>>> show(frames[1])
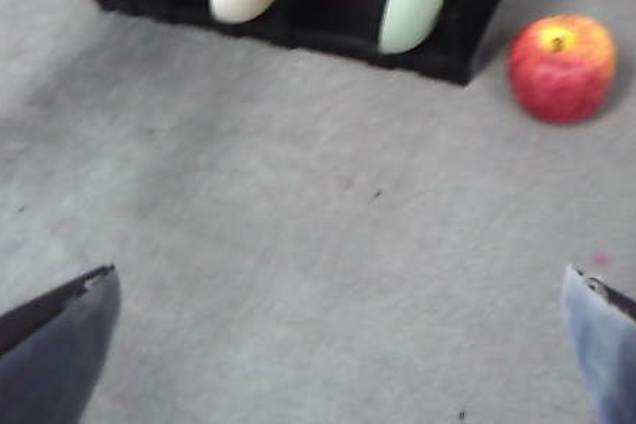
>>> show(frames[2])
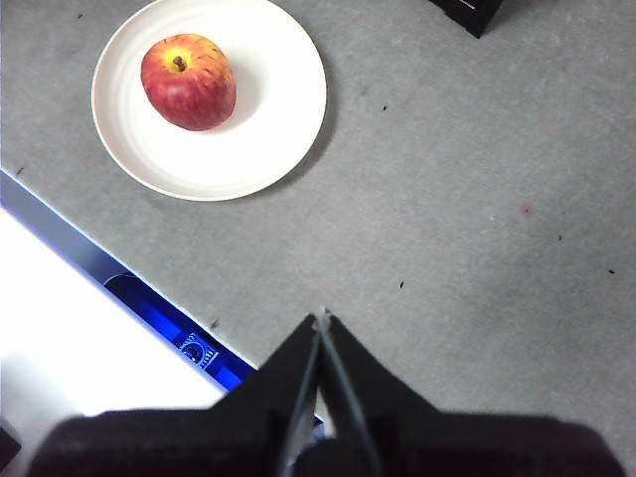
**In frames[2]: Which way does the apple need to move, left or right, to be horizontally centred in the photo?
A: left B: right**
B

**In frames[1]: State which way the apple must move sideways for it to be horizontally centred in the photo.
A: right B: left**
B

